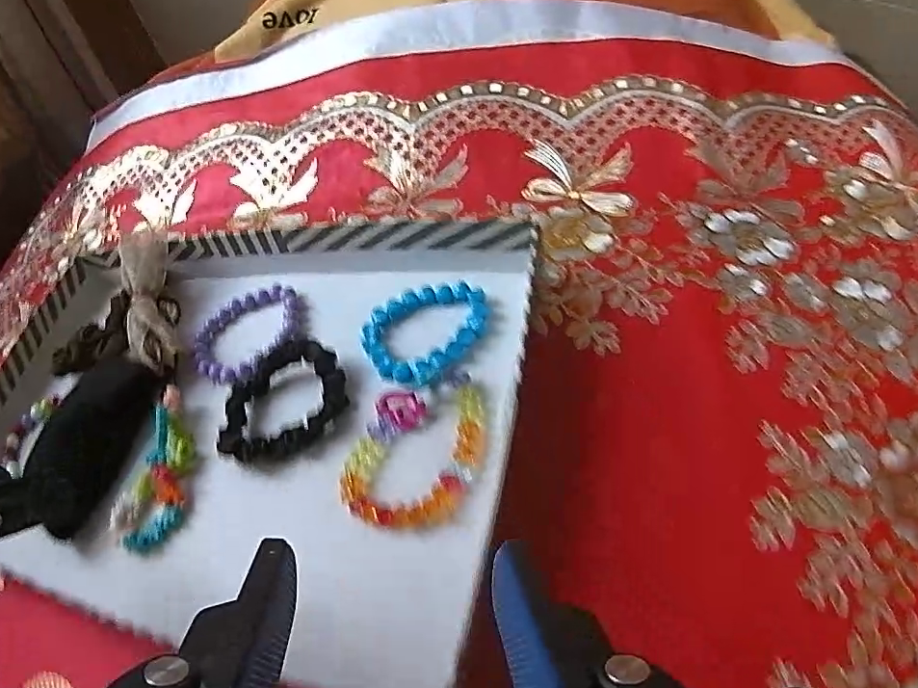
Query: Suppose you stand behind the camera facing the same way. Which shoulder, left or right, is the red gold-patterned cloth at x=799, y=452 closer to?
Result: right
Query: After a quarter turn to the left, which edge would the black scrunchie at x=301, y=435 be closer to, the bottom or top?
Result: bottom
